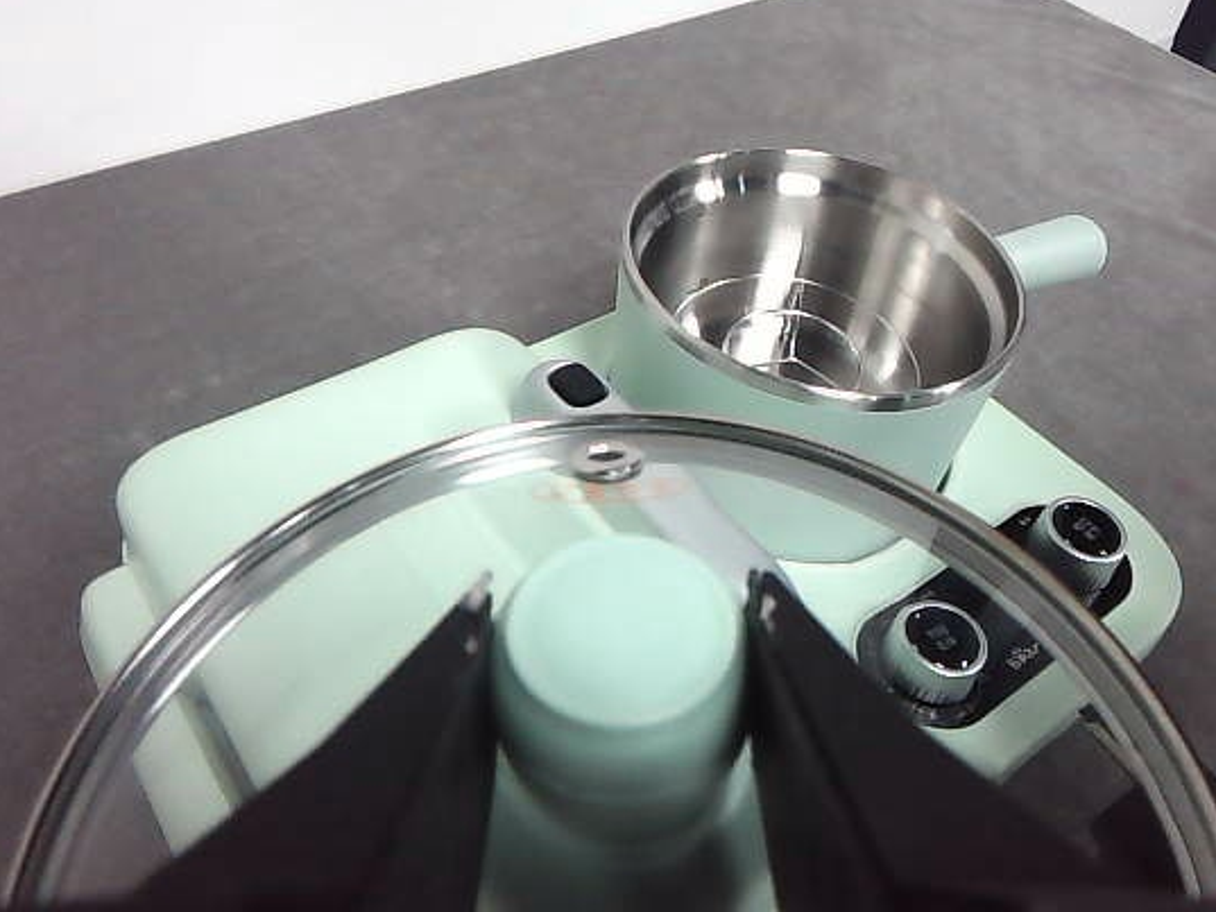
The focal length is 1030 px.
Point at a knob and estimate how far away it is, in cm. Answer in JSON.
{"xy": [934, 652], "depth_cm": 35.3}
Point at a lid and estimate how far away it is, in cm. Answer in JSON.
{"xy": [517, 661], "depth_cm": 10.4}
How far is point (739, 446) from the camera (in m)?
0.185
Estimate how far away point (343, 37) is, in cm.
68.5
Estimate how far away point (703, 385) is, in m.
0.367
